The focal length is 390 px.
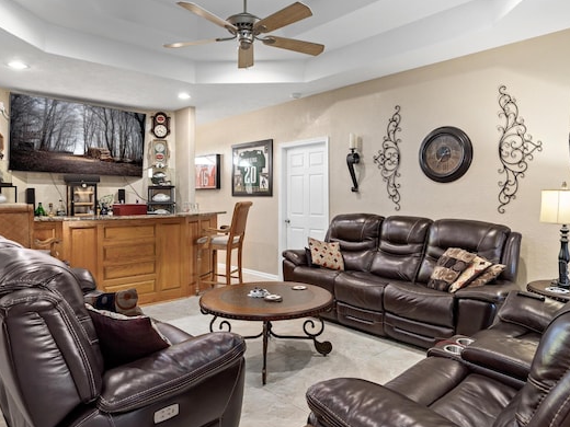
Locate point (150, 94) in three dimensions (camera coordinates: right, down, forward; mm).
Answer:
(-1799, -1597, 5304)

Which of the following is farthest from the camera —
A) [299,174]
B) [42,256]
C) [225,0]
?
[299,174]

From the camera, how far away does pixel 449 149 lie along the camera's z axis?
13.4ft

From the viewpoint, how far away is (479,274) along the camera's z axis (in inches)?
127

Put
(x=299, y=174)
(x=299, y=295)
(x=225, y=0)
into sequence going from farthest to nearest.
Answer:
(x=299, y=174) → (x=225, y=0) → (x=299, y=295)

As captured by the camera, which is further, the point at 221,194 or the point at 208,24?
the point at 221,194

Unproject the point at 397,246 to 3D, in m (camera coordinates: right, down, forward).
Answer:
(1.17, 0.35, 4.08)

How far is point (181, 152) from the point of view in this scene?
6.21 metres

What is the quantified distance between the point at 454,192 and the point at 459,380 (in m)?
2.71

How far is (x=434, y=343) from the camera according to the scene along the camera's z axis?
3132 mm

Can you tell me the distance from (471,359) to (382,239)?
2.50 metres

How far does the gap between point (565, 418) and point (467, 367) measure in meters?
1.28

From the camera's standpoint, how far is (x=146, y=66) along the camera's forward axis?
176 inches

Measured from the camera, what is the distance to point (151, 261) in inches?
189

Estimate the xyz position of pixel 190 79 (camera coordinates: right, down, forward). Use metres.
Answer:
(-1.16, -1.65, 4.84)

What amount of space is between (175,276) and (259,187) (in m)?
2.05

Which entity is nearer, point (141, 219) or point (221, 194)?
point (141, 219)

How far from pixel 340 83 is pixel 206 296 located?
3.25 meters

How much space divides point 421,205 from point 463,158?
681 mm

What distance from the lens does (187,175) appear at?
612cm

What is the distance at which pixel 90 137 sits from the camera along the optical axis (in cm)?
552

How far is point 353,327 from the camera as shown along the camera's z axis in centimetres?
380

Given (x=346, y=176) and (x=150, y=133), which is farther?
(x=150, y=133)
